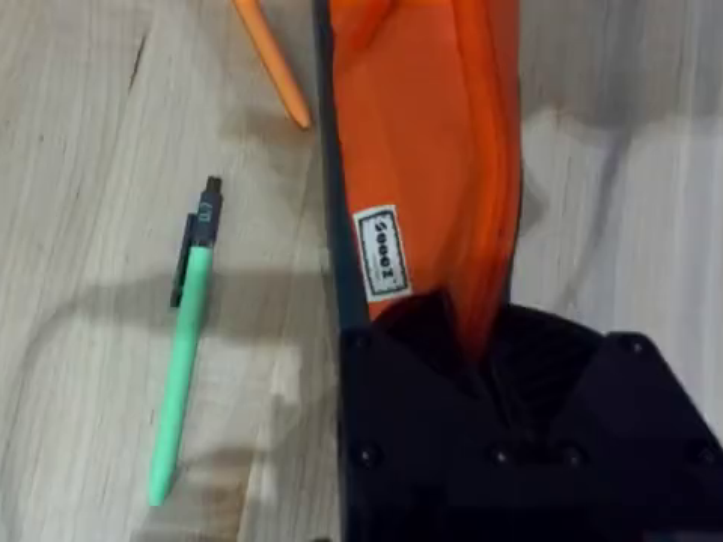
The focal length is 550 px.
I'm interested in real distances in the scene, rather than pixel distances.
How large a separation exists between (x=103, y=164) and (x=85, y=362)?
9.1 cm

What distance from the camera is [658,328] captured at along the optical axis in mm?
281

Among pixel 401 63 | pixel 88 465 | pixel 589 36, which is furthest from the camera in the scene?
pixel 589 36

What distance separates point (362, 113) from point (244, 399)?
134 mm

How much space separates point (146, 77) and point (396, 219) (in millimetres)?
146

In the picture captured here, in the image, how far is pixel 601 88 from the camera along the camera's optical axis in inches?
11.63

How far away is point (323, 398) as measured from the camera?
25.1cm

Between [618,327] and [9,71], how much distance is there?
0.317 meters

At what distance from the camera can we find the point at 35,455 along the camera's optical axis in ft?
0.749

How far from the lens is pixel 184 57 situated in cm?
26.3

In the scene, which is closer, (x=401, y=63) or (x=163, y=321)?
(x=401, y=63)

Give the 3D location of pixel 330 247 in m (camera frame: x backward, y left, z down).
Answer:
(-0.260, 0.015, -0.011)

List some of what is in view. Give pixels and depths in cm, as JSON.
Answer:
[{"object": "fabric", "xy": [424, 167], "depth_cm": 20.2}, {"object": "green pen", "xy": [184, 362], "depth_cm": 23.7}]

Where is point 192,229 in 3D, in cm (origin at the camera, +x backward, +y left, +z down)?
(-24.6, 7.7, -1.9)

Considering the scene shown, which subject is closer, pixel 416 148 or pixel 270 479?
pixel 416 148

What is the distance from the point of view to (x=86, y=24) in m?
0.258

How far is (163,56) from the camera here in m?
0.262

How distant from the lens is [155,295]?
245 mm
